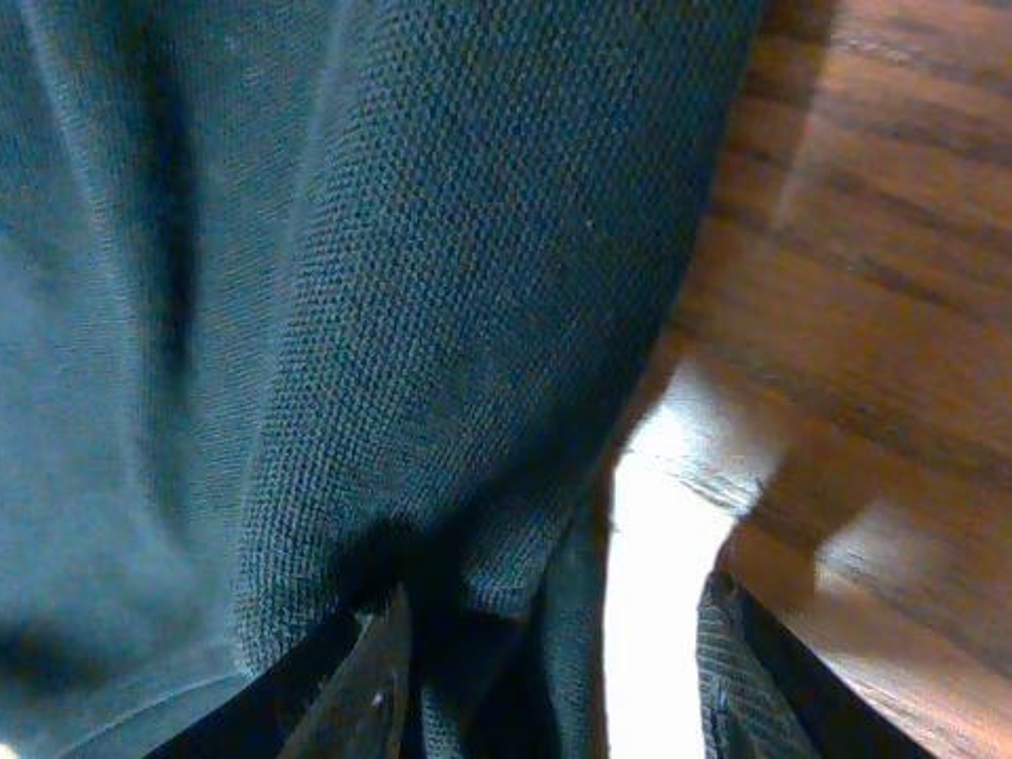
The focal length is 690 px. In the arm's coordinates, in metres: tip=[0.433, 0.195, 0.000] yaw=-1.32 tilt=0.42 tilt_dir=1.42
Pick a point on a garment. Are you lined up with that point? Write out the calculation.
Garment: pixel (460, 188)
Going straight down, the gripper lands at: (574, 597)
Offset right in the image ≈ -0.009 m
Offset up in the image ≈ 0.059 m
Image right, in the arm's axes = (cos(yaw), sin(yaw)) = (cos(-1.32), sin(-1.32)) = (0.248, -0.969)
Image up, in the arm's axes = (-sin(yaw), cos(yaw)) = (0.969, 0.248)
Move = offset right × image right + offset up × image up = -0.009 × (0.248, -0.969) + 0.059 × (0.969, 0.248) = (0.055, 0.023) m
Target = tip + move = (0.433, 0.195) + (0.055, 0.023) = (0.488, 0.218) m
Distance to move = √(0.055² + 0.023²) = 0.060 m
Lined up (within 0.02 m)? 0.060 ≥ 0.02, so no
